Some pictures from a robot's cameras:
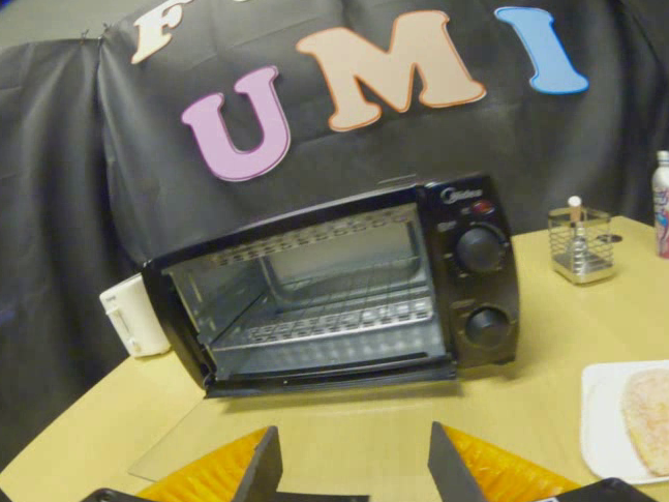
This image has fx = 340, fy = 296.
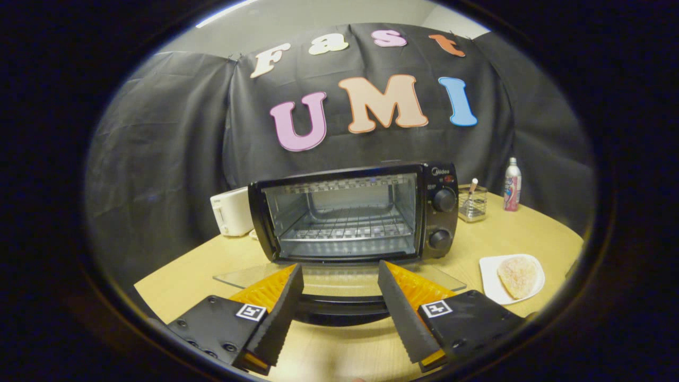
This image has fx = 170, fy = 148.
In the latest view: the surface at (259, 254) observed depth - 37 centimetres
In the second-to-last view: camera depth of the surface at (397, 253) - 48 centimetres
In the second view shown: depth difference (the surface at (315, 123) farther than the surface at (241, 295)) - 63 centimetres
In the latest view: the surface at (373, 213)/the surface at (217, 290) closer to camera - the surface at (217, 290)
